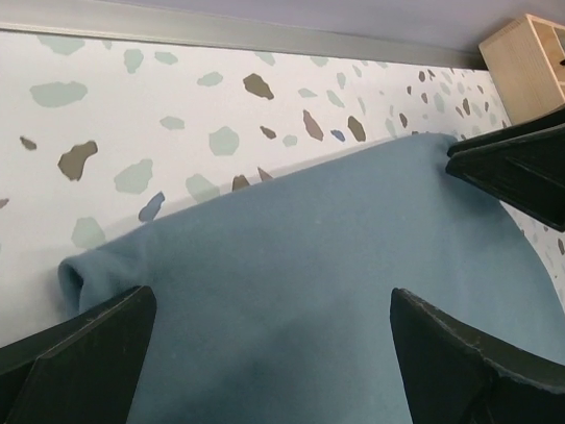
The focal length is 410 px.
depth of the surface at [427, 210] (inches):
10.4
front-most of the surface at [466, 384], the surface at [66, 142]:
surface at [466, 384]
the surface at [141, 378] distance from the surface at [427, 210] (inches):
7.9
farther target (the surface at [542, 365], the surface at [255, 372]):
surface at [255, 372]
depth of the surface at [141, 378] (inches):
5.5
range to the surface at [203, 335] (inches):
6.1
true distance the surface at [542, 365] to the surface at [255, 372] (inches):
4.3
